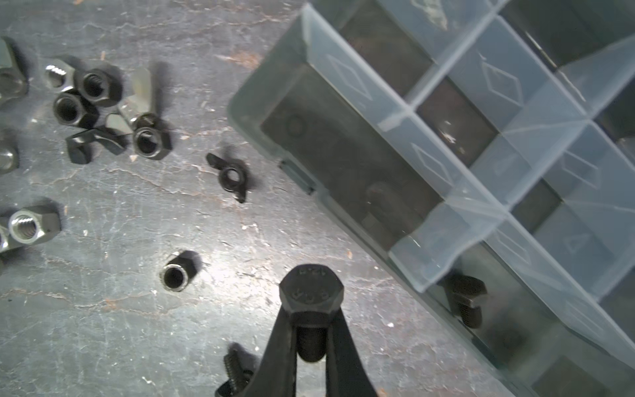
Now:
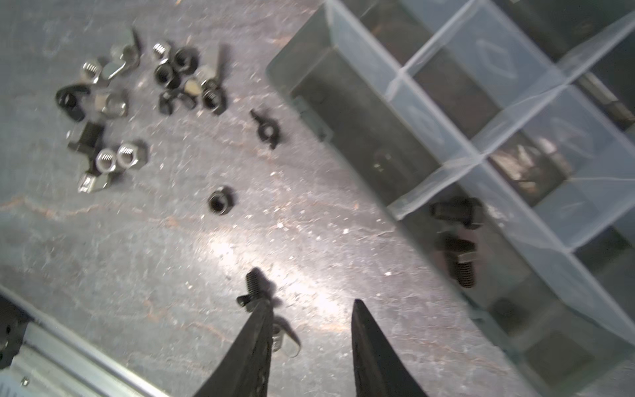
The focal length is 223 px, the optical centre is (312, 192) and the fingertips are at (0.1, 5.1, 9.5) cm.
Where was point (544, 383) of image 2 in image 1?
out of view
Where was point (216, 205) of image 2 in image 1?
[173, 277]
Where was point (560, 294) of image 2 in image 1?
[561, 318]
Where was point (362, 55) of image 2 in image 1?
[351, 79]
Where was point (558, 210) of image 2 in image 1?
[564, 242]
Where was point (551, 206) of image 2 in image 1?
[553, 236]
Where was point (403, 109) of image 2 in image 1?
[403, 144]
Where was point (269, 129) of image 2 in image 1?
[234, 173]
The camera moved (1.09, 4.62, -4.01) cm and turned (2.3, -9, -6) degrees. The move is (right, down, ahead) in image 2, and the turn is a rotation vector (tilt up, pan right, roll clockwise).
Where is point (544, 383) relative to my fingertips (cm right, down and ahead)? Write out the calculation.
Same point in image 1: out of view, so can't triangulate
Estimated depth ≈ 15.7 cm
Right of the camera ≈ 16.4 cm
Down from the camera ≈ 12.6 cm
From the fingertips = (right, down, depth) - fingertips = (16.4, 12.6, 15.7) - (0.1, 5.1, 9.5) = (16.3, 7.5, 6.2) cm
Between the fingers? no
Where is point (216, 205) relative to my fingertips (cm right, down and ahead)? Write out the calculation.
Same point in image 1: (173, 277)
Lens distortion: small
Corrected for the turn = (173, 277) rotated by (-2.3, 9, 6) degrees = (208, 268)
Disparity in y = 268 - 205 = 63 px
Pixels from centre = 268 - 192 = 76 px
Depth = (focal length · move down - pixels from centre · move ahead) / disparity = (223 · 4.62 - 76 · (-4.01)) / 63 = (1030.26 - (-304.76)) / 63 = 1335.02 / 63 = 21.2 cm
Right of the camera = (x - centre x) · depth / focal length = (216 - 312) · 21.2 / 223 = -9.1 cm
Down from the camera = (y - centre y) · depth / focal length = (205 - 192) · 21.2 / 223 = 1.2 cm
From the fingertips = (right, down, depth) - fingertips = (-9.1, 1.2, 21.2) - (0.1, 5.1, 9.5) = (-9.2, -3.9, 11.7) cm
Between the fingers? no
